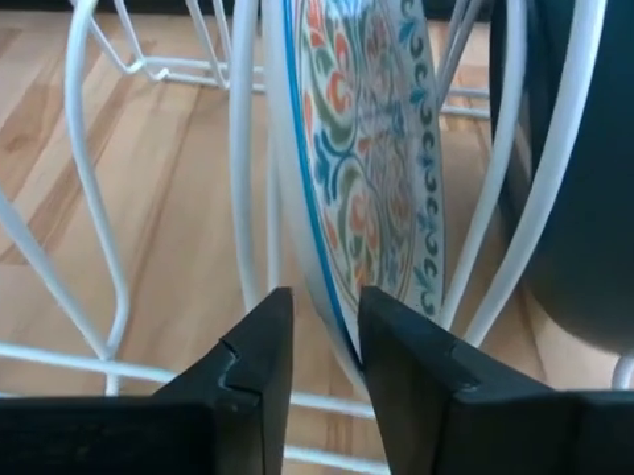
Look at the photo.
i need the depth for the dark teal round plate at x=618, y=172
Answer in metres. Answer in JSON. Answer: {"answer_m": 0.114}
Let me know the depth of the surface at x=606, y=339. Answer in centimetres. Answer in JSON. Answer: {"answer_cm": 14.6}
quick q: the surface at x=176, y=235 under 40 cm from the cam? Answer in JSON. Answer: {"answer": true}
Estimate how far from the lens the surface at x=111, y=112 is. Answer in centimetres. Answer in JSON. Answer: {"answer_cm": 31.3}
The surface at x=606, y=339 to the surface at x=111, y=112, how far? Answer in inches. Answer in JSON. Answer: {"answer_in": 12.9}
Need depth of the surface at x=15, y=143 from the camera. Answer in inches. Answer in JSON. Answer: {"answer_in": 11.5}
